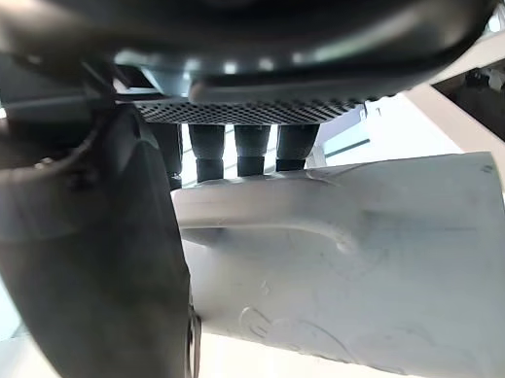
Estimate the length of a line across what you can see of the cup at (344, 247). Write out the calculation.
Actual size ≈ 5.9 cm
Edge pixels: (337, 166), (355, 364)
Size in the image = √((355 - 337)² + (364 - 166)²) = 199 px
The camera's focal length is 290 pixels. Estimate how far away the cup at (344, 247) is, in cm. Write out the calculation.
Distance from the camera = focal length · actual size / size in the image = 290 · 5.9 / 199 = 8.6 cm
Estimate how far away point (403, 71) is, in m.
0.052
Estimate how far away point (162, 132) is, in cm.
10.8
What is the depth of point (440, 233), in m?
0.077
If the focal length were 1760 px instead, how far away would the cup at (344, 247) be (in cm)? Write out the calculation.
Distance from the camera = focal length · actual size / size in the image = 1760 · 5.9 / 199 = 52.2 cm
